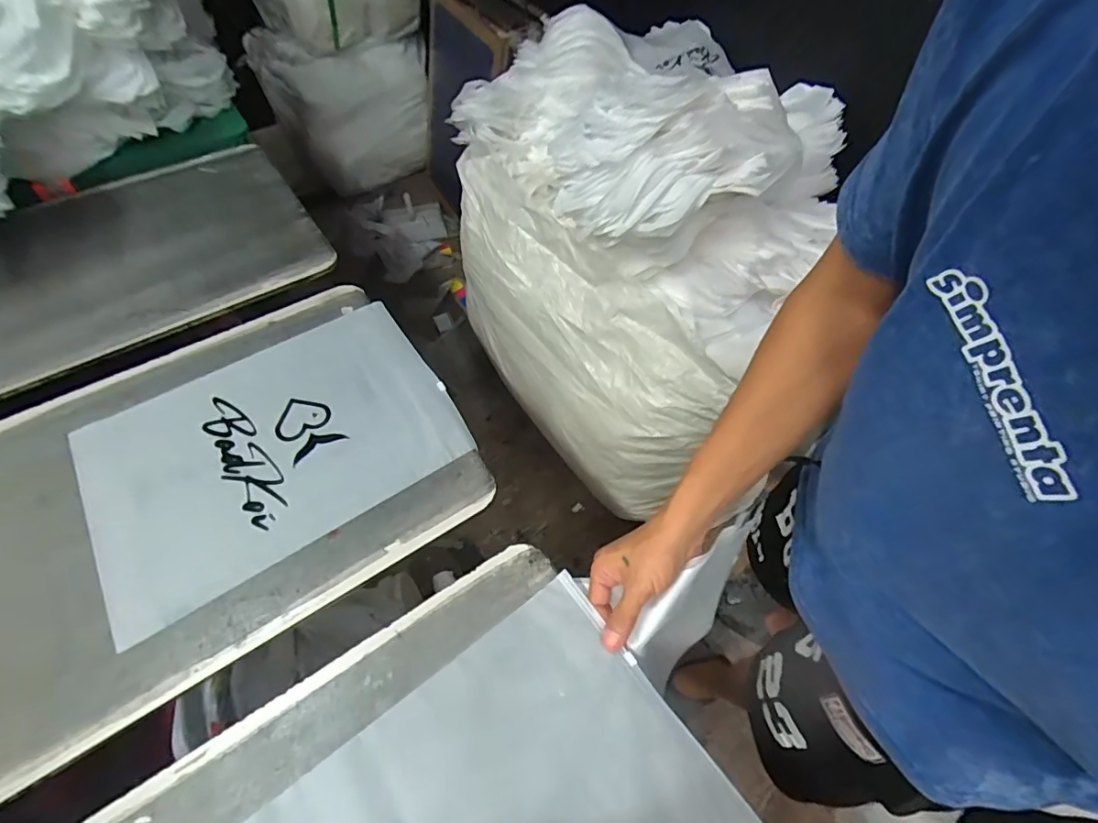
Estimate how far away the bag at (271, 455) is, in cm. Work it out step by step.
Edges: (95, 567), (435, 373)
Real size ≈ 44.8 cm
Size in the image = √((435 − 95)² + (567 − 373)²) = 391 px
Focal length ≈ 510 px
Depth = focal length × real size / size in the image = 510 × 44.8 / 391 = 58.4 cm
